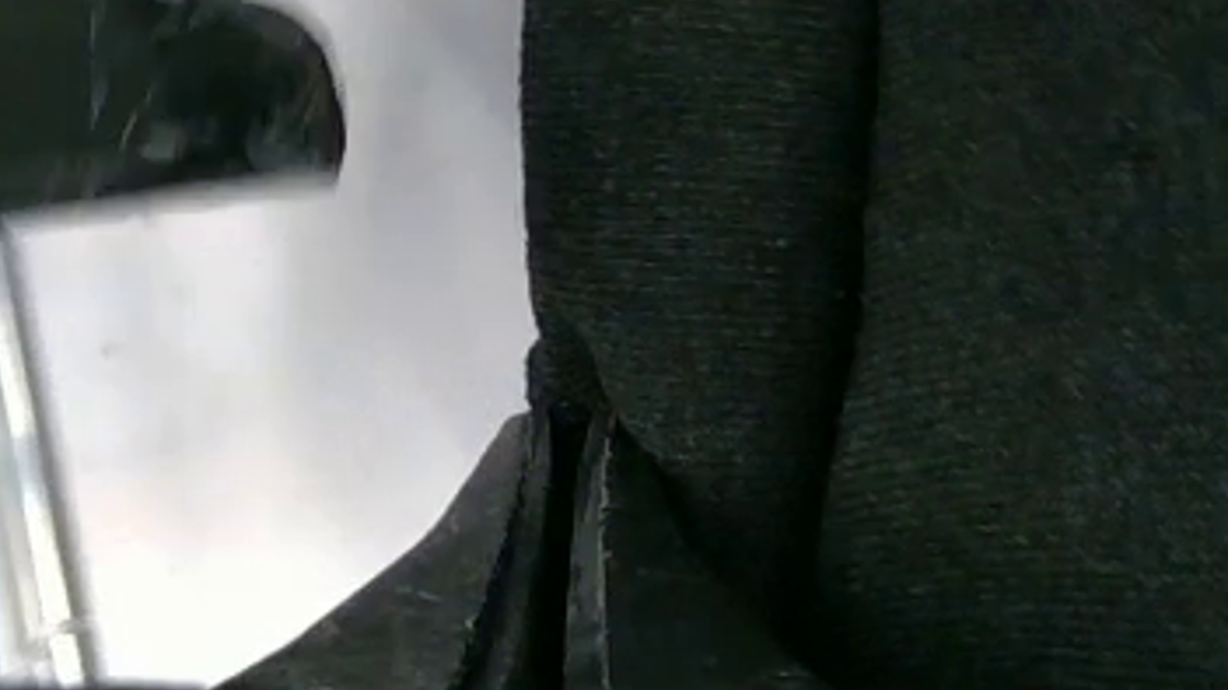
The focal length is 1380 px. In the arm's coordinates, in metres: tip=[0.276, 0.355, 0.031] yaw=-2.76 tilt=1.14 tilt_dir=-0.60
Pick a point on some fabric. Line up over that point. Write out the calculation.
Fabric: pixel (1124, 176)
Where the gripper would land: (676, 436)
Gap right in the picture ≈ 0.058 m
Gap up in the picture ≈ 0.026 m
Picture right, in the arm's axes = (cos(yaw), sin(yaw)) = (cos(-2.76), sin(-2.76)) = (-0.928, -0.372)
Picture up, in the arm's axes = (-sin(yaw), cos(yaw)) = (0.372, -0.928)
Move = gap right * picture right + gap up * picture up = 0.058 * (-0.928, -0.372) + 0.026 * (0.372, -0.928) = (-0.044, -0.046) m
New position = tip + move = (0.276, 0.355) + (-0.044, -0.046) = (0.232, 0.309) m
Length of the move = sqrt((-0.044)^2 + (-0.046)^2) = 0.064 m
Already lined up (within 0.02 m)? 0.064 >= 0.02, so no
